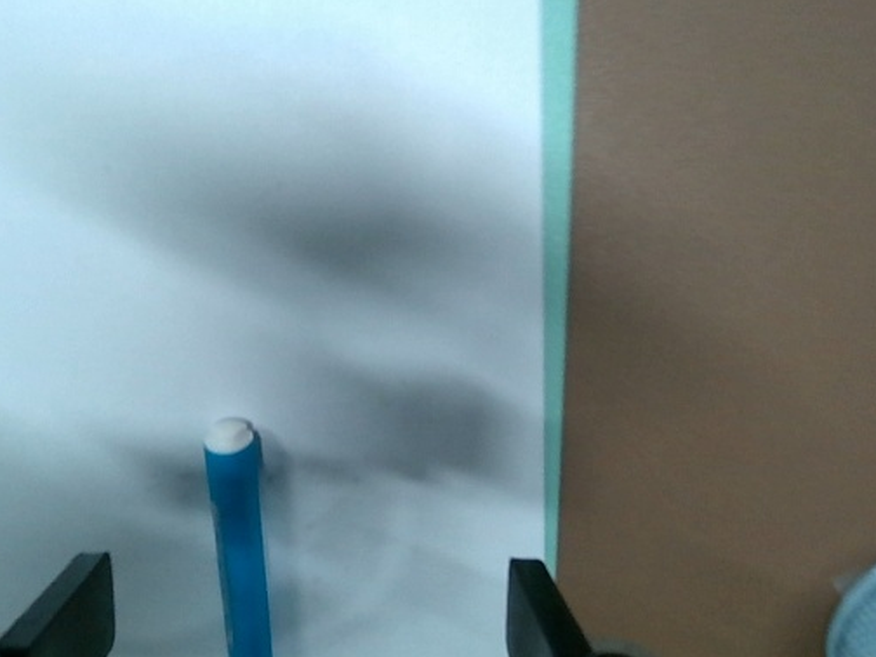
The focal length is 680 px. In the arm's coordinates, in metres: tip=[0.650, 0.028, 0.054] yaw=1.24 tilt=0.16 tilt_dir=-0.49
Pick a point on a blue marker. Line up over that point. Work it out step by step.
Blue marker: pixel (235, 457)
Going straight down, the gripper lands at: (329, 465)
Error right in the image ≈ -0.027 m
Error up in the image ≈ 0.009 m
Image right, in the arm's axes = (cos(yaw), sin(yaw)) = (cos(1.24), sin(1.24)) = (0.325, 0.946)
Image up, in the arm's axes = (-sin(yaw), cos(yaw)) = (-0.946, 0.325)
Move = error right × image right + error up × image up = -0.027 × (0.325, 0.946) + 0.009 × (-0.946, 0.325) = (-0.017, -0.023) m
Target = tip + move = (0.650, 0.028) + (-0.017, -0.023) = (0.633, 0.005) m
Distance to move = √((-0.017)² + (-0.023)²) = 0.029 m
Lined up before moving (within 0.02 m)? 0.029 ≥ 0.02, so no
